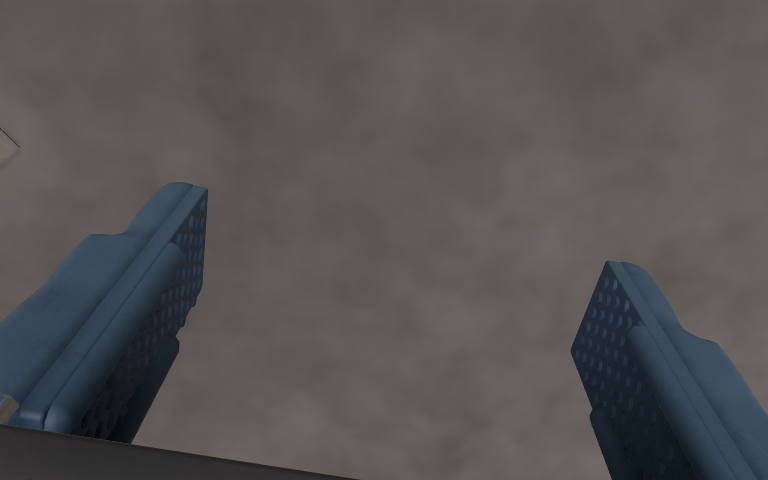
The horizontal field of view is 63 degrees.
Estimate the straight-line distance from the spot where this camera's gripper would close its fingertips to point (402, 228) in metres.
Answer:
0.272

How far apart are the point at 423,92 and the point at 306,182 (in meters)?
0.096

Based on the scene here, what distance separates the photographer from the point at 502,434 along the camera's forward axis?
509 millimetres

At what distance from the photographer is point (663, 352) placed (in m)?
0.117

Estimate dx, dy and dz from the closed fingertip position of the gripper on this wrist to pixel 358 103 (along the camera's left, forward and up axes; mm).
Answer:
(20, 232, 92)

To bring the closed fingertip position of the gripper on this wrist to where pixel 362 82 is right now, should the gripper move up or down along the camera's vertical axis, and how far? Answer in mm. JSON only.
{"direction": "up", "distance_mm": 104}

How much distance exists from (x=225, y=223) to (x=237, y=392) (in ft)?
0.486

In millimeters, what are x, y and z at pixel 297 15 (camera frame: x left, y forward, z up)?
(50, 362, 130)

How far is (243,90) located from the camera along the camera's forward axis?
383 mm

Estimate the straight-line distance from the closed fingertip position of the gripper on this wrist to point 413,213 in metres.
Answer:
0.268

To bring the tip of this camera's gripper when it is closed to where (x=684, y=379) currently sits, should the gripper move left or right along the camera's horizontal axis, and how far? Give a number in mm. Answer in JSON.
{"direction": "right", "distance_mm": 49}

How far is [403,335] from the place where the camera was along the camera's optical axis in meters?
0.465

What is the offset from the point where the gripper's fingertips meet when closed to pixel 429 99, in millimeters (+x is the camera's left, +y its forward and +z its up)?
(-24, 230, 95)

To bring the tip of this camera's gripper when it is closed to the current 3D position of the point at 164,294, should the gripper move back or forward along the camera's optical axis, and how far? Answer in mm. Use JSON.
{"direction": "back", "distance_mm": 32}

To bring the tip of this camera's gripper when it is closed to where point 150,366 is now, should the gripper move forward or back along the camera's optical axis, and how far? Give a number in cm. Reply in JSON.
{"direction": "back", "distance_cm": 3.3}

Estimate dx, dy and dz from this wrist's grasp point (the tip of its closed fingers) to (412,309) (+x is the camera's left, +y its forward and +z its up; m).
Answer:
(-0.017, 0.301, -0.042)

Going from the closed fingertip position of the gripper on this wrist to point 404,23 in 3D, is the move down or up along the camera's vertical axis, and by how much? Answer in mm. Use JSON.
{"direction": "up", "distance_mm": 134}

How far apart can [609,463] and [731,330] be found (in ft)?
1.301

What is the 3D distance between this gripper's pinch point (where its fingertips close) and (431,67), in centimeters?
24.9

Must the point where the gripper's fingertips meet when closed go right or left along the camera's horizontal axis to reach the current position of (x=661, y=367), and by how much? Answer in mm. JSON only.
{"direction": "right", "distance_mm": 47}
